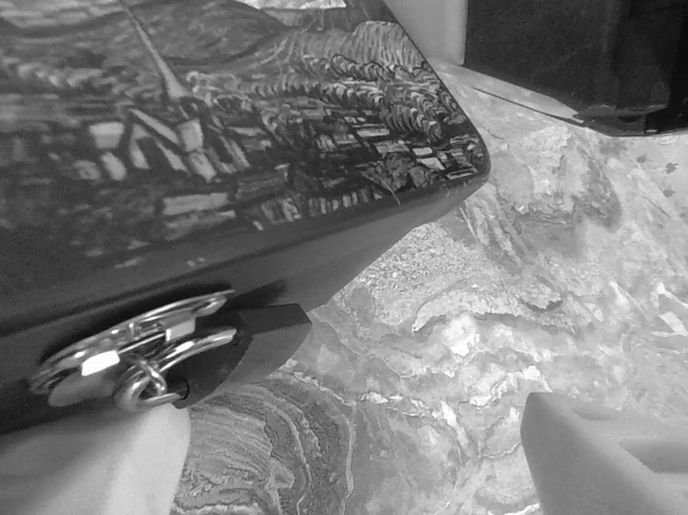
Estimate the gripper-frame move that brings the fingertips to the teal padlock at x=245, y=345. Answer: left by 20 mm; up by 25 mm; back by 8 mm
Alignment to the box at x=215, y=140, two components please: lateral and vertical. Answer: left by 19 mm; up by 62 mm
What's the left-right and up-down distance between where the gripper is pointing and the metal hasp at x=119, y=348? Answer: left by 32 mm; up by 37 mm
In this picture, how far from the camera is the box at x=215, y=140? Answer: 56 mm
